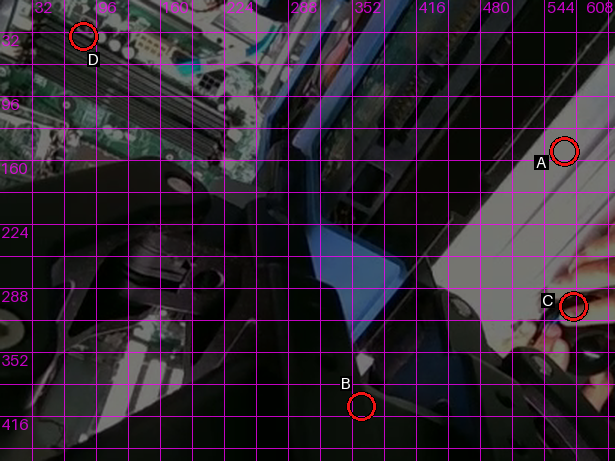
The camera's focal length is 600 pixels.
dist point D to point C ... 40 cm
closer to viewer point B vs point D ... point B
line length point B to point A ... 40 cm
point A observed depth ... 43 cm
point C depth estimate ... 46 cm
